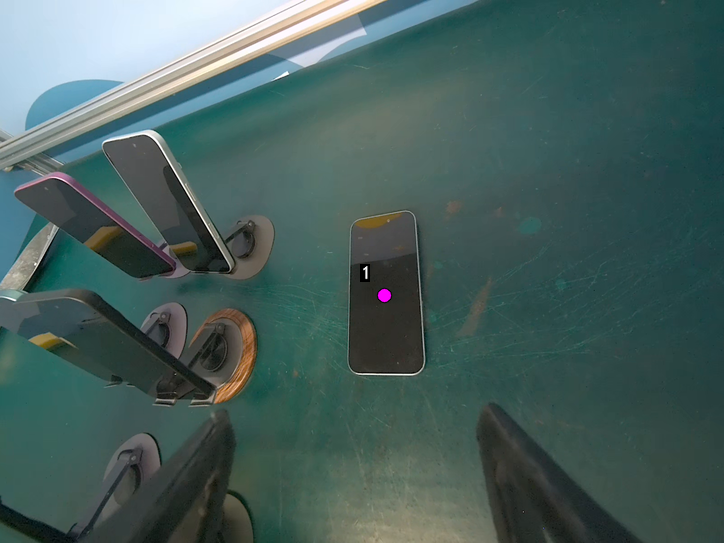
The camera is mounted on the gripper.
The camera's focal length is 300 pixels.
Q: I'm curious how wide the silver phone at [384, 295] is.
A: ~7.0 cm
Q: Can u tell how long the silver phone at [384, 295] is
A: ~14.8 cm
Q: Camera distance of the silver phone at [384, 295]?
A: ~29.2 cm
